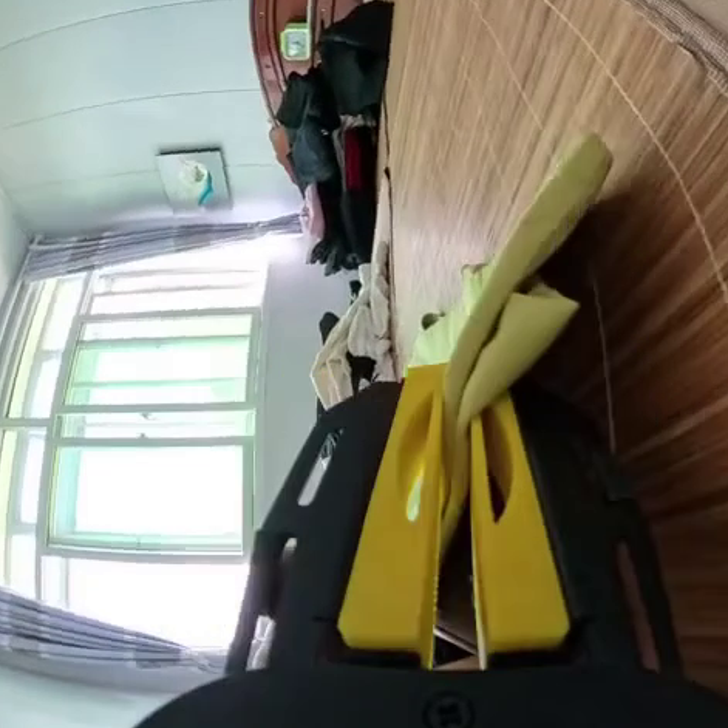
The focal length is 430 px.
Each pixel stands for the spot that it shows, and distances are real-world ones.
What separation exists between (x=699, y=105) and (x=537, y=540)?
0.454 feet

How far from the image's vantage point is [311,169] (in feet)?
5.700

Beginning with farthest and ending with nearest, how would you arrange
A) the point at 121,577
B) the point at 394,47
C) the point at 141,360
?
the point at 141,360 > the point at 121,577 > the point at 394,47

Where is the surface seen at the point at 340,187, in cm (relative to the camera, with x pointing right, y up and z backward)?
(-11.4, 71.3, -169.9)

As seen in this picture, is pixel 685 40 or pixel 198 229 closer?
pixel 685 40

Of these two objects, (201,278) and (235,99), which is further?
(201,278)

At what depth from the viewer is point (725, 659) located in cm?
6.6

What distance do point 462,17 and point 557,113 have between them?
1.062ft

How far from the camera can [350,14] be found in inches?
54.48

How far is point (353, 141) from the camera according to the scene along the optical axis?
1674 millimetres

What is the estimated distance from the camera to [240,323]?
2.825 meters

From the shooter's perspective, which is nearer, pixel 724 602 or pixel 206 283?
pixel 724 602

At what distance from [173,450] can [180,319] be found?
90.6 cm

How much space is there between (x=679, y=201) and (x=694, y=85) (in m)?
0.041

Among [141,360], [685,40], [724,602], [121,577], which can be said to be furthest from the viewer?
[141,360]

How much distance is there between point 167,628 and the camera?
2.044 metres

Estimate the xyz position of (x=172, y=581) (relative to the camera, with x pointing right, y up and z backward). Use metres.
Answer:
(-1.125, -1.174, -2.155)

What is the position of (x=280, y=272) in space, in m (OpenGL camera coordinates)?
(-0.566, 0.602, -2.863)

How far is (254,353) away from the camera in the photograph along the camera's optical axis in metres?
2.706

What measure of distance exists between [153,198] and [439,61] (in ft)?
9.412

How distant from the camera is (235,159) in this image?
258.4 cm

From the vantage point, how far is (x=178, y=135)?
239.0cm
